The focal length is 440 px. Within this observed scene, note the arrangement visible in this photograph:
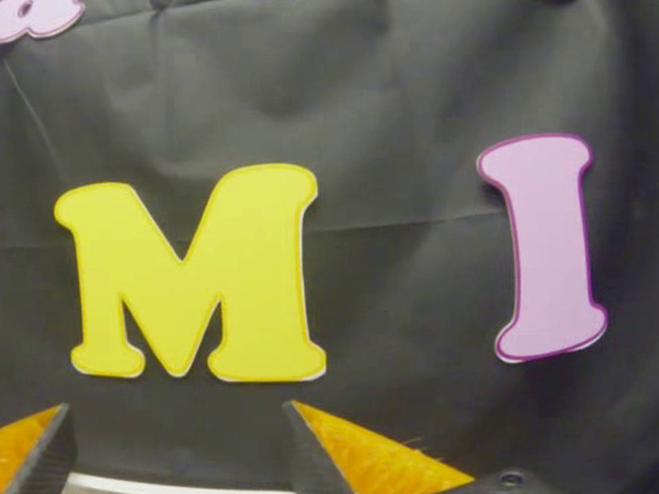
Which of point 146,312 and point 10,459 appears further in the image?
point 146,312

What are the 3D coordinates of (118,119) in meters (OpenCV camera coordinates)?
(-0.269, -0.195, 0.487)

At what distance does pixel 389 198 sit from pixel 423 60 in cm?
21.4

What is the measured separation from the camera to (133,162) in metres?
0.487

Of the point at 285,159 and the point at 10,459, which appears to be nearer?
the point at 10,459

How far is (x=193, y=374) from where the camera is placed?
49.6cm

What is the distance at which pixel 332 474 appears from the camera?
0.106m

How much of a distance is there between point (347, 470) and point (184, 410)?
466 mm

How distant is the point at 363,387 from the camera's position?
1.625 ft

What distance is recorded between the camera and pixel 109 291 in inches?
19.15

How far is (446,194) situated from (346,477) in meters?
0.440

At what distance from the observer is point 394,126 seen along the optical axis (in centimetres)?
50.2

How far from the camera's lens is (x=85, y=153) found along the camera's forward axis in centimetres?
48.5

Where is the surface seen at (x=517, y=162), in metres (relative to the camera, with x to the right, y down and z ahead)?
(0.242, -0.109, 0.484)

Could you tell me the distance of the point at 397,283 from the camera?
496 millimetres

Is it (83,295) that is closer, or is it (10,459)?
(10,459)

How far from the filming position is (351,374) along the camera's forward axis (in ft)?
1.626

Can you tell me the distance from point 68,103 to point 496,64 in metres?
0.602

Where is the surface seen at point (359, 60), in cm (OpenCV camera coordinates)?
(5.5, -26.4, 50.3)

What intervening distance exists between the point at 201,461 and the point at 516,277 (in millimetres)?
483

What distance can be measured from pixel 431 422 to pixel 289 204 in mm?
359
